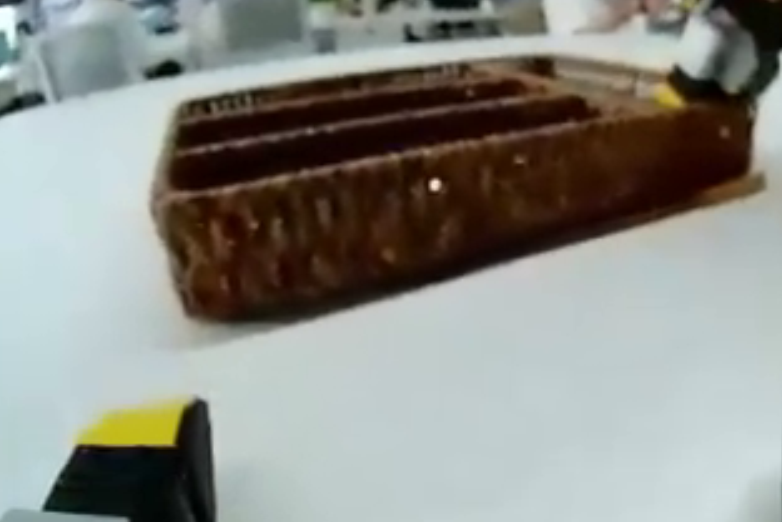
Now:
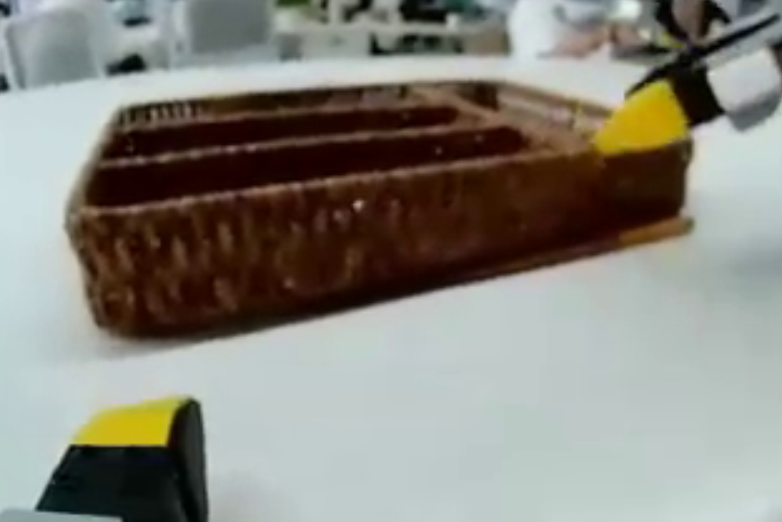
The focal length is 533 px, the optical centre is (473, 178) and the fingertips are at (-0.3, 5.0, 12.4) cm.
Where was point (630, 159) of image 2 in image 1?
[702, 118]
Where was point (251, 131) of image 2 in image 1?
[324, 114]
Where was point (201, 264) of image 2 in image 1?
[299, 242]
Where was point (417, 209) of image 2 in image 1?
[508, 175]
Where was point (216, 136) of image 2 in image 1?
[290, 120]
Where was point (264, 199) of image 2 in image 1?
[362, 171]
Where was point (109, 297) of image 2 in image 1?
[200, 282]
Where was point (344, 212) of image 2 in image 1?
[439, 181]
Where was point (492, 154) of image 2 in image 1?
[573, 119]
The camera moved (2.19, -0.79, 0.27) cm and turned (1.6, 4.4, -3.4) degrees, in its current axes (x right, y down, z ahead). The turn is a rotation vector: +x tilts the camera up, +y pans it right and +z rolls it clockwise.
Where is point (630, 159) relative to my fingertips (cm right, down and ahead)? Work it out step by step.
Same point in image 1: (702, 118)
Lens distortion: too large to triangulate
Depth ≈ 28.5 cm
Right of the camera ≈ 8.6 cm
Down from the camera ≈ -1.1 cm
Offset = (right, down, depth) − fingertips = (8.6, -1.1, 28.5) − (-0.3, 5.0, 12.4) = (8.9, -6.1, 16.1) cm
Is that point where the fingertips would close? no
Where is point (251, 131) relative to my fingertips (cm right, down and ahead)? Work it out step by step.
Same point in image 1: (324, 114)
Lens distortion: too large to triangulate
Depth ≈ 33.2 cm
Right of the camera ≈ -14.8 cm
Down from the camera ≈ -3.1 cm
Offset = (right, down, depth) − fingertips = (-14.8, -3.1, 33.2) − (-0.3, 5.0, 12.4) = (-14.5, -8.1, 20.8) cm
Is that point where the fingertips would close? no
